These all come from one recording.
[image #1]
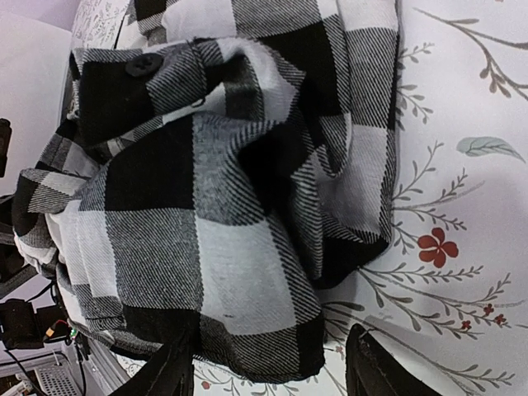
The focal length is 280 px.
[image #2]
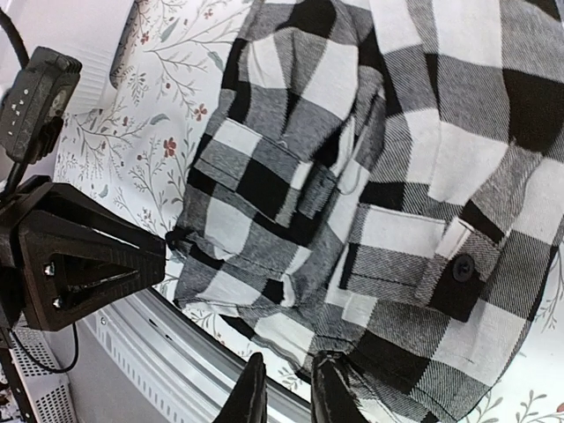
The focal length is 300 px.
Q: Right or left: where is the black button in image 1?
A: left
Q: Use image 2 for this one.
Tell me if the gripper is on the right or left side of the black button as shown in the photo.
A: left
